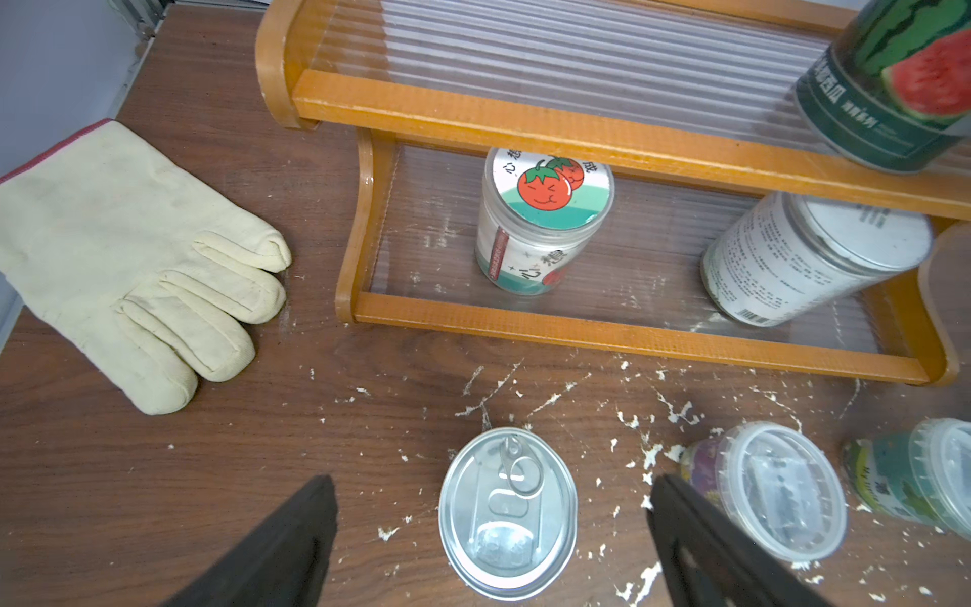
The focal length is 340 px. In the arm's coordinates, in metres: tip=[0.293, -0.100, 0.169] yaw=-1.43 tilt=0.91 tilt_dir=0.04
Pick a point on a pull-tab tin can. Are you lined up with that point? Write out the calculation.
Pull-tab tin can: at (508, 512)
Where the gripper would land if lowered straight down: (466, 480)
Gap right in the image ~ 0.022 m
Gap up in the image ~ -0.014 m
Image right, in the arm's axes = (cos(yaw), sin(yaw)) = (cos(-1.43), sin(-1.43)) = (0.140, -0.990)
Image up, in the arm's axes = (-sin(yaw), cos(yaw)) = (0.990, 0.140)
Move = gap right * image right + gap up * image up = 0.022 * (0.140, -0.990) + (-0.014) * (0.990, 0.140) = (-0.011, -0.024) m
Target = tip + move = (0.293, -0.100) + (-0.011, -0.024) = (0.282, -0.124) m
Length of the move = sqrt((-0.011)**2 + (-0.024)**2) = 0.026 m
Lined up (within 0.02 m)? 0.026 >= 0.02, so no
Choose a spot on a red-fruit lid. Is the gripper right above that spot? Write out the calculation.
Red-fruit lid: at (543, 220)
Where the gripper would land if lowered straight down: (466, 480)
Gap right in the image ~ 0.040 m
Gap up in the image ~ 0.130 m
Image right, in the arm's axes = (cos(yaw), sin(yaw)) = (cos(-1.43), sin(-1.43)) = (0.140, -0.990)
Image up, in the arm's axes = (-sin(yaw), cos(yaw)) = (0.990, 0.140)
Move = gap right * image right + gap up * image up = 0.040 * (0.140, -0.990) + 0.130 * (0.990, 0.140) = (0.134, -0.021) m
Target = tip + move = (0.293, -0.100) + (0.134, -0.021) = (0.427, -0.121) m
Length of the move = sqrt(0.134**2 + (-0.021)**2) = 0.136 m
Lined up (within 0.02 m)? 0.136 >= 0.02, so no
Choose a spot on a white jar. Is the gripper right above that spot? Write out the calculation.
White jar: at (808, 257)
Where the gripper would land if lowered straight down: (466, 480)
Gap right in the image ~ 0.214 m
Gap up in the image ~ 0.119 m
Image right, in the arm's axes = (cos(yaw), sin(yaw)) = (cos(-1.43), sin(-1.43)) = (0.140, -0.990)
Image up, in the arm's axes = (-sin(yaw), cos(yaw)) = (0.990, 0.140)
Move = gap right * image right + gap up * image up = 0.214 * (0.140, -0.990) + 0.119 * (0.990, 0.140) = (0.148, -0.195) m
Target = tip + move = (0.293, -0.100) + (0.148, -0.195) = (0.441, -0.295) m
Length of the move = sqrt(0.148**2 + (-0.195)**2) = 0.245 m
Lined up (within 0.02 m)? 0.245 >= 0.02, so no
